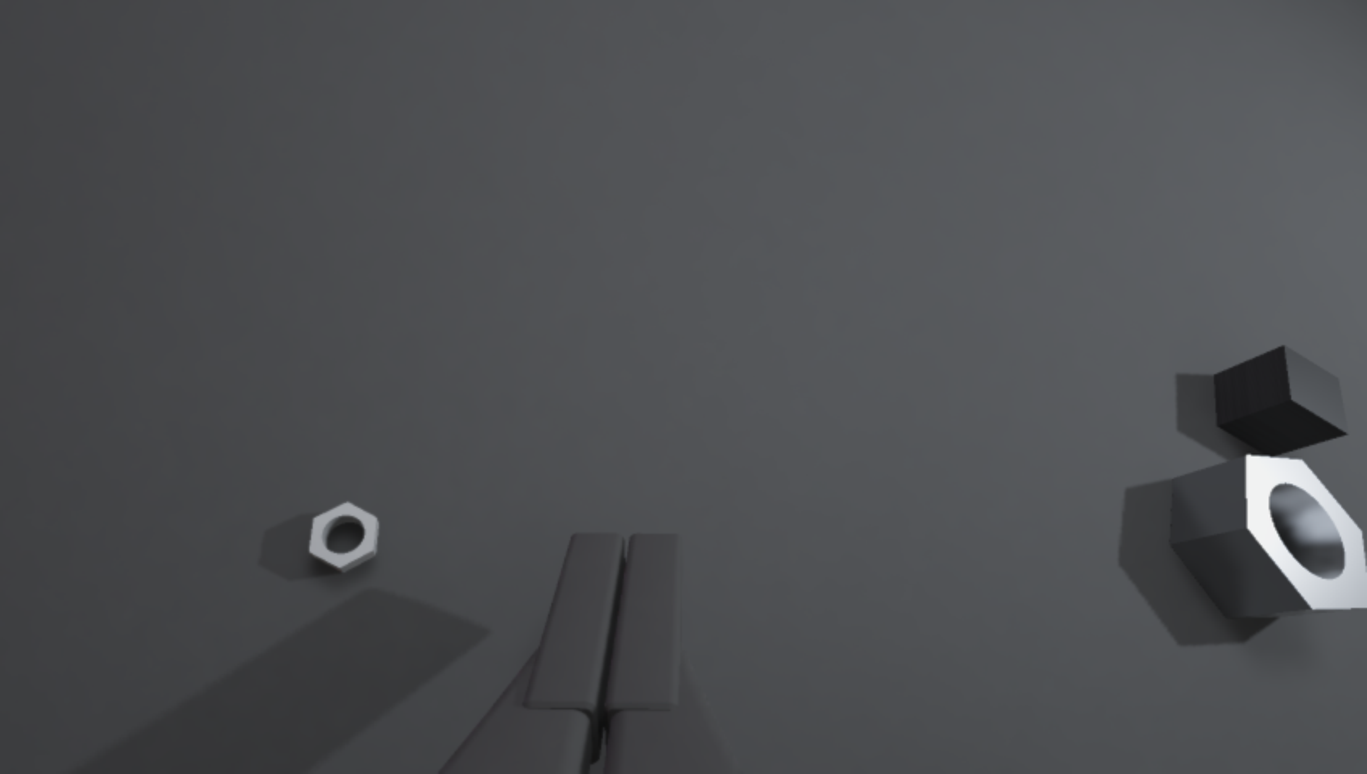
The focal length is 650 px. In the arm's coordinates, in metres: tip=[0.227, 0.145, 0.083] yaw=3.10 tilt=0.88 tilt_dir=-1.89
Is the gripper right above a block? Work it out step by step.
Block: pixel (1279, 402)
Going straight down, the gripper lands at: (602, 577)
Gap right in the image: about 0.193 m
Gap up in the image: about 0.060 m
Image right, in the arm's axes = (cos(yaw), sin(yaw)) = (cos(3.10), sin(3.10)) = (-0.999, 0.042)
Image up, in the arm's axes = (-sin(yaw), cos(yaw)) = (-0.042, -0.999)
Move = gap right * image right + gap up * image up = 0.193 * (-0.999, 0.042) + 0.060 * (-0.042, -0.999) = (-0.195, -0.052) m
Goal = tip + move = (0.227, 0.145) + (-0.195, -0.052) = (0.032, 0.093) m
Length of the move = sqrt((-0.195)^2 + (-0.052)^2) = 0.202 m
Lined up (within 0.02 m)? 0.202 >= 0.02, so no
